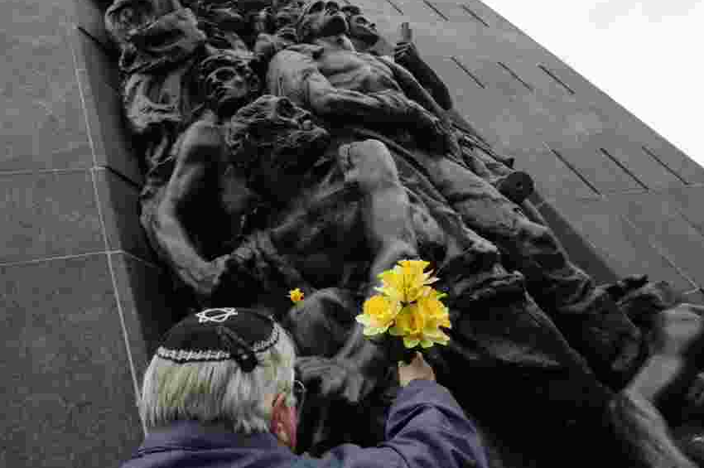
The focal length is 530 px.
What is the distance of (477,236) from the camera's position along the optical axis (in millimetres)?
2910

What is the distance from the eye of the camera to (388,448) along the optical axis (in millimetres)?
1216

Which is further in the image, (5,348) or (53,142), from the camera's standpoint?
(53,142)

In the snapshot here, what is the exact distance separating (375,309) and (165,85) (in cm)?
358

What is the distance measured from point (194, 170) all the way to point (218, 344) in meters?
2.46

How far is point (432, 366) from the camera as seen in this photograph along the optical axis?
243 centimetres

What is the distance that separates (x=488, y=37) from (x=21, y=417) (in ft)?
24.6

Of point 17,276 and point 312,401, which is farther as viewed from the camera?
point 17,276

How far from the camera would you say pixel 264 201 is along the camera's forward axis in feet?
10.6

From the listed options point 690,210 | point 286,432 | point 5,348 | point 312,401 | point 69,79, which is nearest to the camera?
point 286,432

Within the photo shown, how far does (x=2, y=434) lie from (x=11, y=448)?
8 cm

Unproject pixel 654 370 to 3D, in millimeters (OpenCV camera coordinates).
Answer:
(1509, 683, 2693)

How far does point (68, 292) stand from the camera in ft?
8.95

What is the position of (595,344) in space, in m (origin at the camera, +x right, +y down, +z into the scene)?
(1.33, 0.61, 2.94)

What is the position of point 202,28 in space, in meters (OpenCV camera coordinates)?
(-1.37, -1.88, 4.78)

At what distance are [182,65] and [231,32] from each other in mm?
829

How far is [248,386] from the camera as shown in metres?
1.19

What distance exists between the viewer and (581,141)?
244 inches

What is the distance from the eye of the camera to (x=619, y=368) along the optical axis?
9.39 feet

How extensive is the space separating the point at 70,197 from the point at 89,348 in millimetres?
1119

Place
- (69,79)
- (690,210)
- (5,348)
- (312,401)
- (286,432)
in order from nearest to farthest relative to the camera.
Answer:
(286,432)
(312,401)
(5,348)
(69,79)
(690,210)

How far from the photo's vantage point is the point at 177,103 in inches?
166
